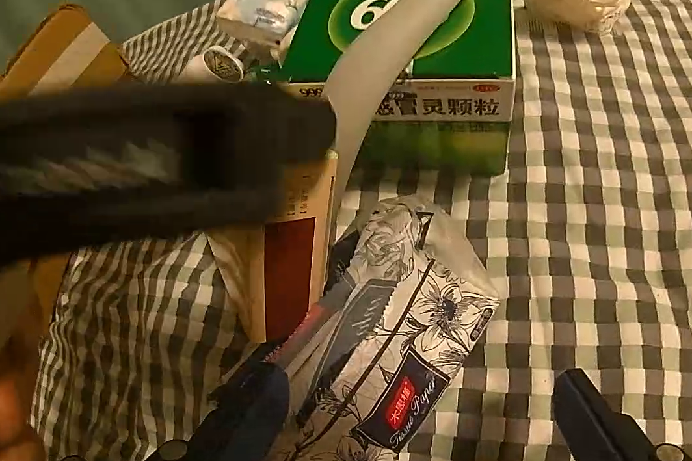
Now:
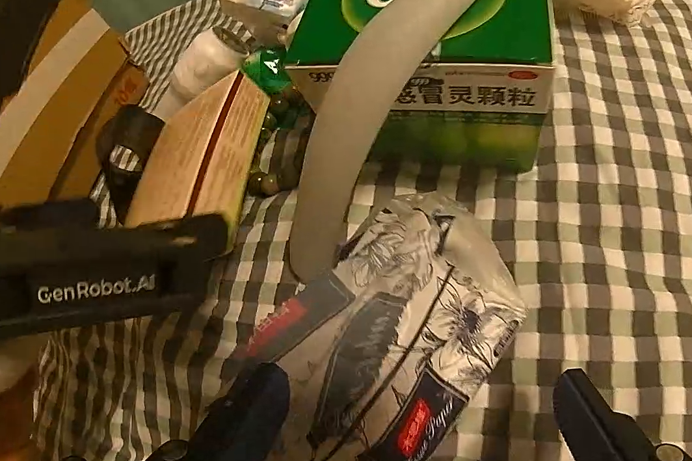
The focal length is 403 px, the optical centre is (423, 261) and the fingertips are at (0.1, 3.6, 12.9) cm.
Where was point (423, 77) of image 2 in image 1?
[399, 91]
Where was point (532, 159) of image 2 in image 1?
[503, 163]
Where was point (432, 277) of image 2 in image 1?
[413, 270]
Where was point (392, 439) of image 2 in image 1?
[381, 414]
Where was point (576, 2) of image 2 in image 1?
[550, 14]
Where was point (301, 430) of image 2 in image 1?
[298, 407]
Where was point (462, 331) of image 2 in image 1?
[441, 318]
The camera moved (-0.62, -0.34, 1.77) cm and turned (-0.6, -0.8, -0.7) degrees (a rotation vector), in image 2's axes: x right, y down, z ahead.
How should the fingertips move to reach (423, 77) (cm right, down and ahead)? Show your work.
Same point in image 1: (399, 91)
Lens distortion: too large to triangulate
Estimated depth ≈ 11.1 cm
Right of the camera ≈ 0.0 cm
Down from the camera ≈ -5.5 cm
From the fingertips = (right, down, depth) - fingertips = (0.0, -5.5, 11.1) - (0.1, 3.6, 12.9) = (-0.1, -9.1, -1.8) cm
Would closing now pinch that exact spot? no
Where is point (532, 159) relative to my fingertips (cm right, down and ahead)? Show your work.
Same point in image 1: (503, 163)
Lens distortion: too large to triangulate
Estimated depth ≈ 15.8 cm
Right of the camera ≈ 4.5 cm
Down from the camera ≈ -4.2 cm
From the fingertips = (right, down, depth) - fingertips = (4.5, -4.2, 15.8) - (0.1, 3.6, 12.9) = (4.4, -7.8, 2.9) cm
Would closing now pinch that exact spot? no
